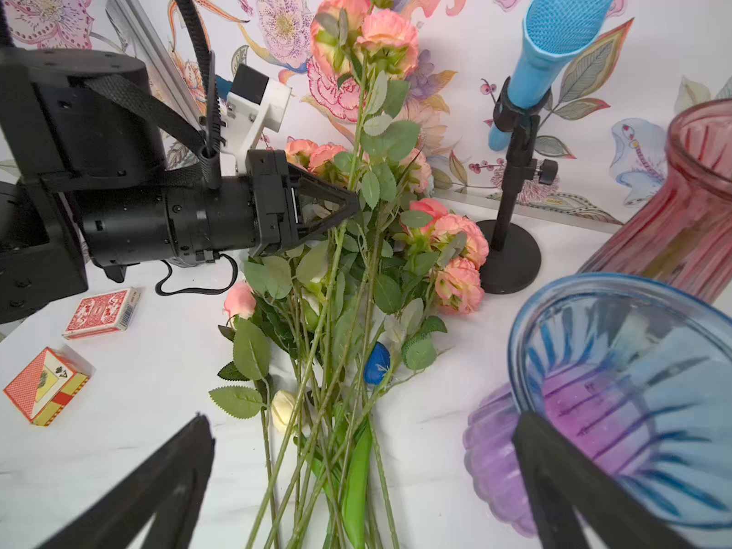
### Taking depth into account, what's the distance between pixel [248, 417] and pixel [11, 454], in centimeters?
33.1 centimeters

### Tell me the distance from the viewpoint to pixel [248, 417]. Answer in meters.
0.342 meters

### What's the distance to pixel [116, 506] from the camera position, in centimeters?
6.3 centimeters

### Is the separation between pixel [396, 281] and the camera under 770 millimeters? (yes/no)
Yes

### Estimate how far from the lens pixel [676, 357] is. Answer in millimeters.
145 millimeters

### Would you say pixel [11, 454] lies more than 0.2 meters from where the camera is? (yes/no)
Yes

